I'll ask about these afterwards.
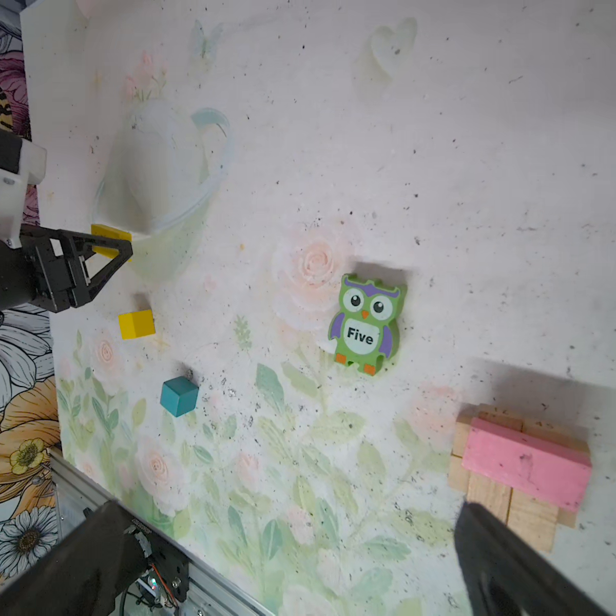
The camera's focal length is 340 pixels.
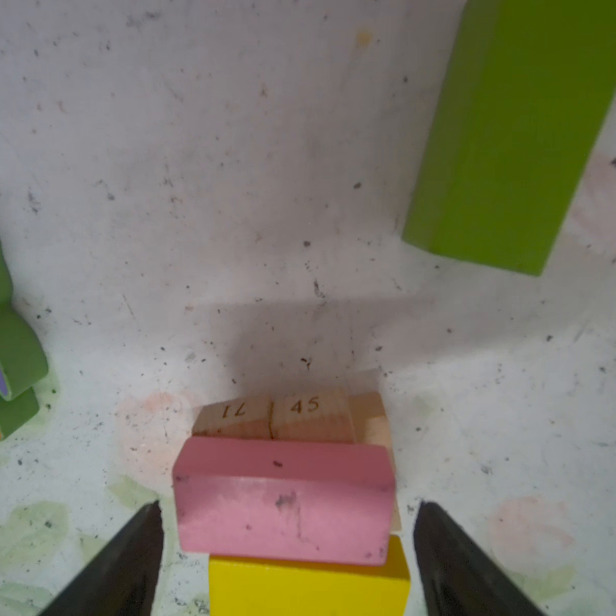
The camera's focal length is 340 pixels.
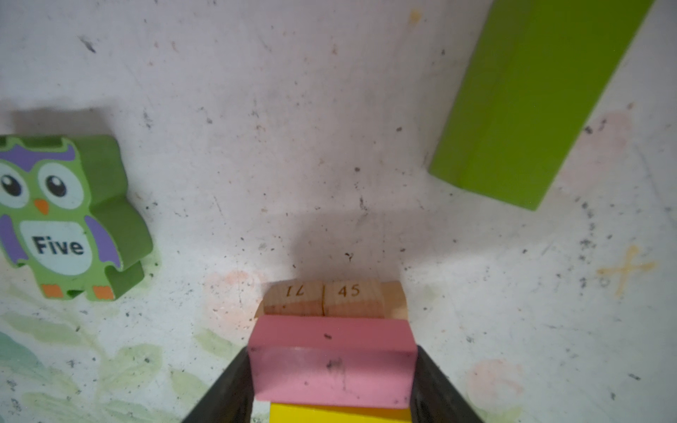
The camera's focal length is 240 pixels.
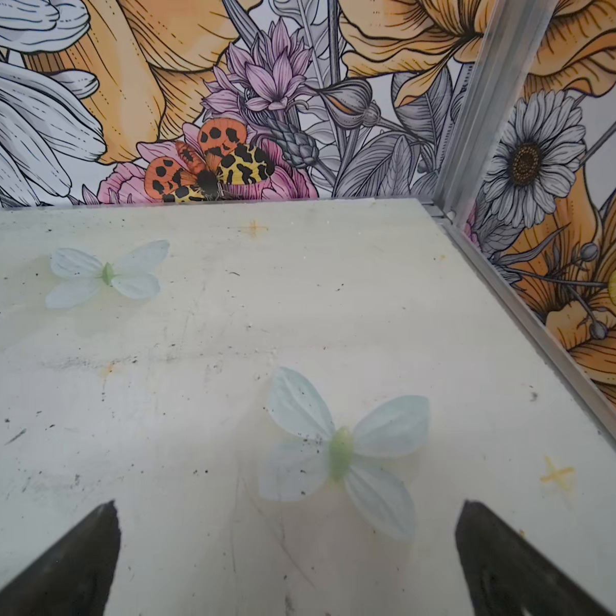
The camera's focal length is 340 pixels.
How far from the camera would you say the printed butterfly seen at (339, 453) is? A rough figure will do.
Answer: 20 centimeters
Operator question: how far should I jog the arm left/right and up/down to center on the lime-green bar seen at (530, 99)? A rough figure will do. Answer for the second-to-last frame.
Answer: 6 centimeters right and 9 centimeters up
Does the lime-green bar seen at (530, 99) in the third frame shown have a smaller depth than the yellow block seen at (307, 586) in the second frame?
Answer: yes
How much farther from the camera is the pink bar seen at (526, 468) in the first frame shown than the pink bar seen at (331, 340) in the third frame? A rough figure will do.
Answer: 12 centimeters
